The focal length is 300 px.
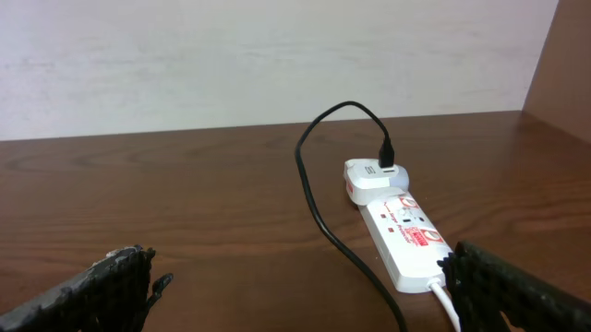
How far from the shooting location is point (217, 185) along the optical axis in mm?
437

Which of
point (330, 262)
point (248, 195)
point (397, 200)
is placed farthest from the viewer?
point (248, 195)

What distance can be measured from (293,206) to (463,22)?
0.49 metres

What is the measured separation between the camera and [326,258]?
1.024ft

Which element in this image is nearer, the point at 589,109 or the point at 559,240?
the point at 559,240

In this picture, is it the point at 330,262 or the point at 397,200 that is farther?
the point at 397,200

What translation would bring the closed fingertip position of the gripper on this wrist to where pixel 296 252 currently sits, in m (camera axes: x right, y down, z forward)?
(0.005, 0.059, 0.227)

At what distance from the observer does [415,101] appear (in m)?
0.63

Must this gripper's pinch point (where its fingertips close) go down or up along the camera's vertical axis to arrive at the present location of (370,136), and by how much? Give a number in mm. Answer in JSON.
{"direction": "up", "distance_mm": 89}

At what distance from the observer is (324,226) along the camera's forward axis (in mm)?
350

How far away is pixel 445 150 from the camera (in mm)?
508

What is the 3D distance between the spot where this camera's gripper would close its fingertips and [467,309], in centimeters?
5.0

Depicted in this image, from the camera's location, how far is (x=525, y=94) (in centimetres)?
64.7

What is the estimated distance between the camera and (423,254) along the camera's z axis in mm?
281

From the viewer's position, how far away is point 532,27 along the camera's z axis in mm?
576

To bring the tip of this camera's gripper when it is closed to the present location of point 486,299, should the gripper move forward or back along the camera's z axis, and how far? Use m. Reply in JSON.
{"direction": "back", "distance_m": 0.022}

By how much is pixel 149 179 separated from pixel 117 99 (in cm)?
21.7

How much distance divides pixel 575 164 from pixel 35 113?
0.94 meters

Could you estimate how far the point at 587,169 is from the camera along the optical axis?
446mm

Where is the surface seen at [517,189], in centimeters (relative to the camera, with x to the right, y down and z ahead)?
(30.7, 3.4, 40.6)

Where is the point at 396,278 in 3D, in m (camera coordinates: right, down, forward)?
(0.095, 0.104, 0.274)

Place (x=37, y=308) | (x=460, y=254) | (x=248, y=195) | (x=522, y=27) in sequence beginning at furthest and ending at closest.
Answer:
(x=522, y=27) → (x=248, y=195) → (x=460, y=254) → (x=37, y=308)

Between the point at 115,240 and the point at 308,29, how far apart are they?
1.480 feet

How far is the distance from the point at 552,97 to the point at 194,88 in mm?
701

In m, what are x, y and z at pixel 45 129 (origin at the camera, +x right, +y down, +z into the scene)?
(-0.486, -0.069, 0.584)

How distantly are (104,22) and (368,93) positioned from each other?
0.50 metres

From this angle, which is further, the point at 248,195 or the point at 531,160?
the point at 531,160
